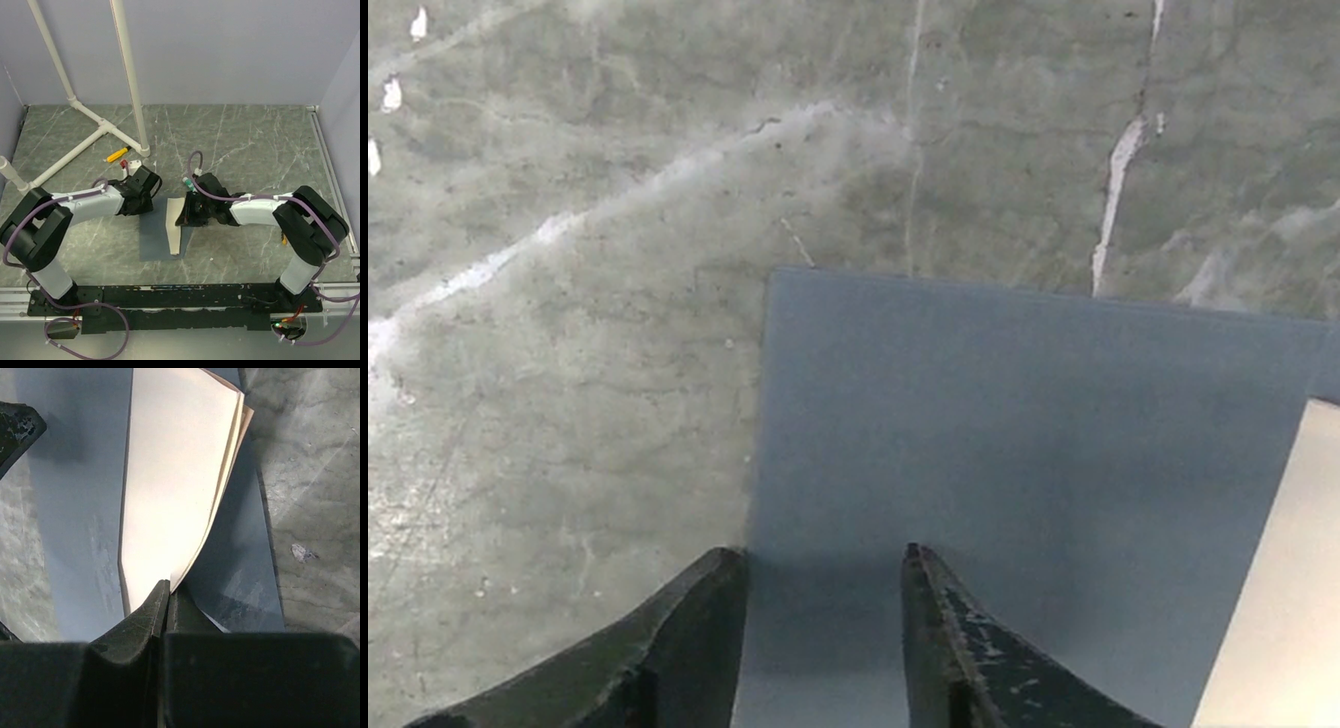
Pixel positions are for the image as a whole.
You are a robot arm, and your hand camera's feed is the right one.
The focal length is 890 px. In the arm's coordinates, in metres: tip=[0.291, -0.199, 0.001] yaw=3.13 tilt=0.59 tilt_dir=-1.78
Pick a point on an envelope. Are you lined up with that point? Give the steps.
Envelope: pixel (1094, 429)
Spot straight below the gripper: (814, 548)
Error right in the image ≈ 0.048 m
Error up in the image ≈ 0.021 m
Image right, in the arm's axes = (cos(yaw), sin(yaw)) = (cos(3.13), sin(3.13)) = (-1.000, 0.012)
Image up, in the arm's axes = (-sin(yaw), cos(yaw)) = (-0.012, -1.000)
Move = error right × image right + error up × image up = 0.048 × (-1.000, 0.012) + 0.021 × (-0.012, -1.000) = (-0.048, -0.020) m
Target = tip + move = (0.291, -0.199) + (-0.048, -0.020) = (0.243, -0.219) m
Distance to move = √((-0.048)² + (-0.020)²) = 0.052 m
Lined up (within 0.02 m)? 0.052 ≥ 0.02, so no
